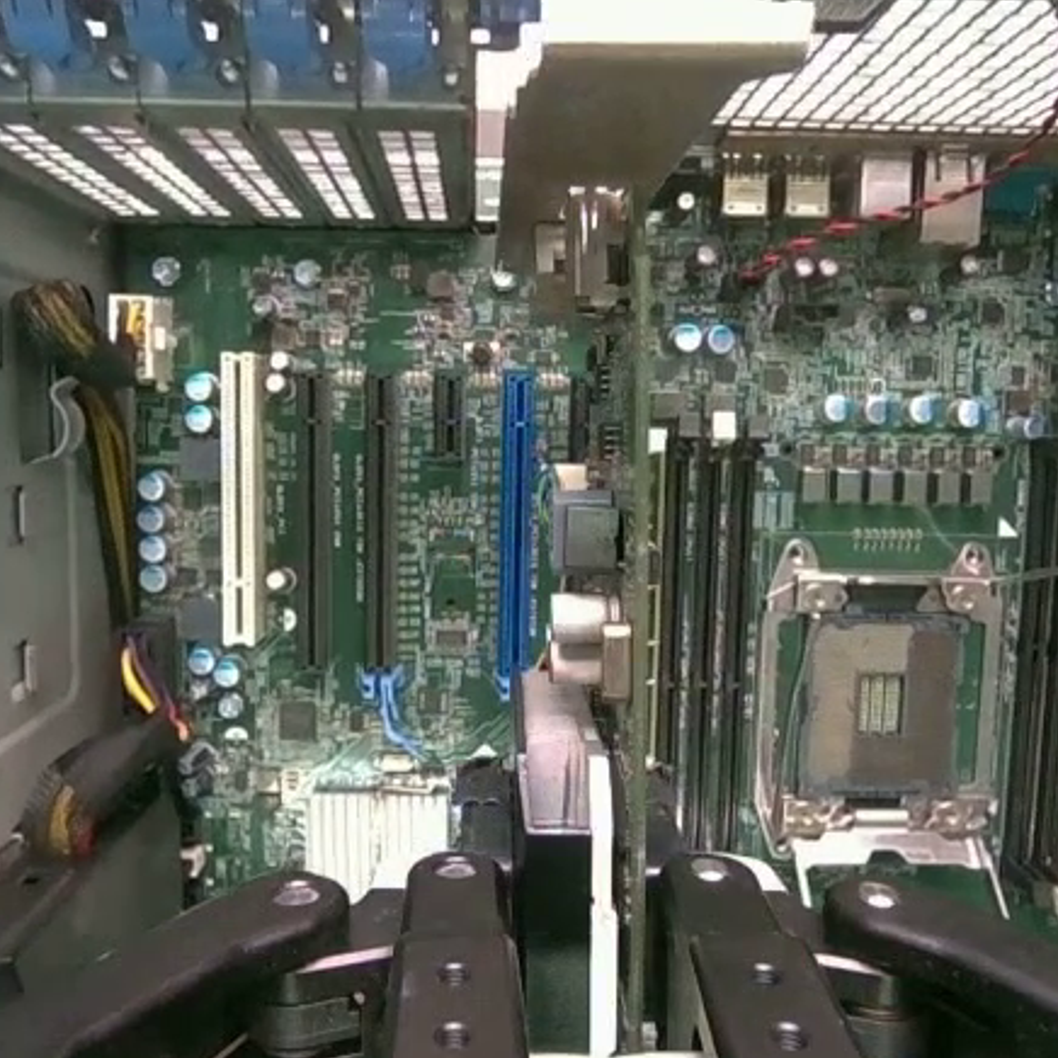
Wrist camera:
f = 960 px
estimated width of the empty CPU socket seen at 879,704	4.9 cm.
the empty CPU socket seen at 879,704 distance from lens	30.2 cm.
